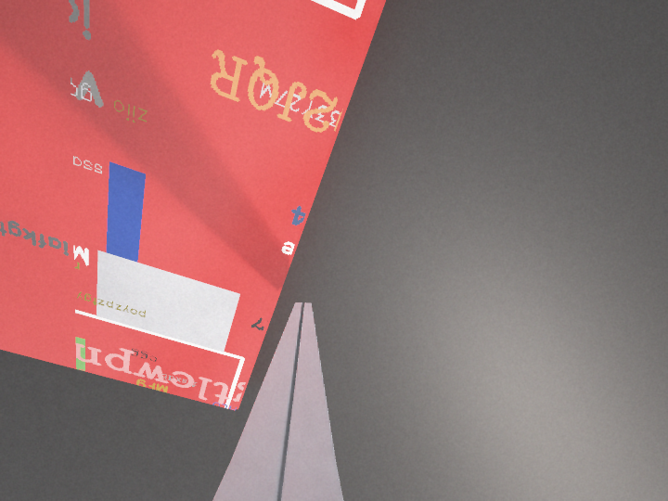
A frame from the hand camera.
(1) From this vantage point, how far off is the book at pixel (163, 176), in m?
Solution: ~0.114 m
(2) How far away does the spot at pixel (568, 255) sit from the point where this was shot, in m?
Solution: ~0.141 m
(3) quick q: the spot at pixel (468, 311) farther from cam than the spot at pixel (109, 264)?
Solution: yes
(4) How much distance lies between the spot at pixel (568, 255) and the spot at pixel (523, 147), point to point, in m?
Solution: ~0.051 m
(5) Guess how far the spot at pixel (461, 187) is from the lens. In m, please.
Solution: ~0.129 m
(6) camera to the spot at pixel (523, 147) distance pls
In m, please.
Solution: ~0.120 m
(7) If I'm looking through this camera, how far away is the spot at pixel (653, 129), in m?
Solution: ~0.116 m
(8) Depth reading at the spot at pixel (608, 212), in m?
Solution: ~0.131 m
